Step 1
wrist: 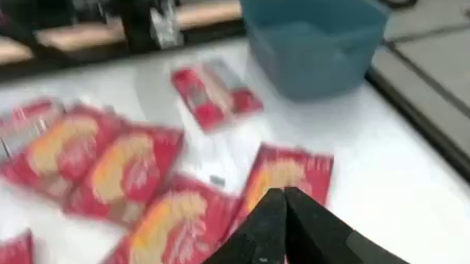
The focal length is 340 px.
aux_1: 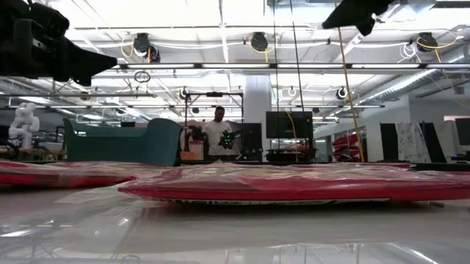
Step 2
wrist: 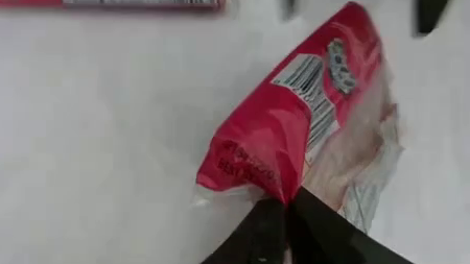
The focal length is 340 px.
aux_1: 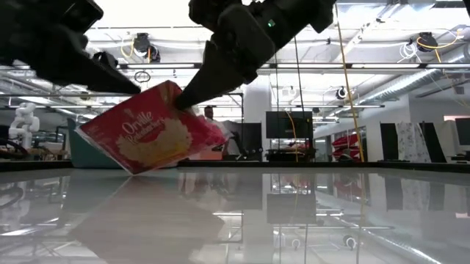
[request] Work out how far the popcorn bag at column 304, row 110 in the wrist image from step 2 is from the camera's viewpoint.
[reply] Close to 11.4 centimeters.
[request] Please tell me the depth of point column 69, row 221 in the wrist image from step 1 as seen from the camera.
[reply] Maybe 41.3 centimeters.
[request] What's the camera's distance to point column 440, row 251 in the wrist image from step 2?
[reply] Its depth is about 18.9 centimeters.
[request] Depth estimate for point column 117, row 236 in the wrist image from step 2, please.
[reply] About 17.3 centimeters from the camera.
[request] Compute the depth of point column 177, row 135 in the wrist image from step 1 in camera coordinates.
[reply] 48.4 centimeters.
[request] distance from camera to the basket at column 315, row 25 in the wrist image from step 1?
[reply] 69.4 centimeters or so.
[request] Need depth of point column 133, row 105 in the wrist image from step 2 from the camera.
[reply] I'd say 21.0 centimeters.
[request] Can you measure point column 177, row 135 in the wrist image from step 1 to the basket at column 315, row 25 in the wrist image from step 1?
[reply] 39.3 centimeters or so.
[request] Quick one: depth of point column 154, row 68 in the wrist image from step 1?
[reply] Point column 154, row 68 in the wrist image from step 1 sits about 64.4 centimeters away.
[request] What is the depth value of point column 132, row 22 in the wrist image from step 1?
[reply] I'd estimate 62.9 centimeters.
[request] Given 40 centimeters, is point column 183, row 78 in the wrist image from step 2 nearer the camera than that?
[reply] Yes.
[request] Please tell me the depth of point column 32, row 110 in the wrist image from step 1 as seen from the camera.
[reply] The depth is 55.1 centimeters.
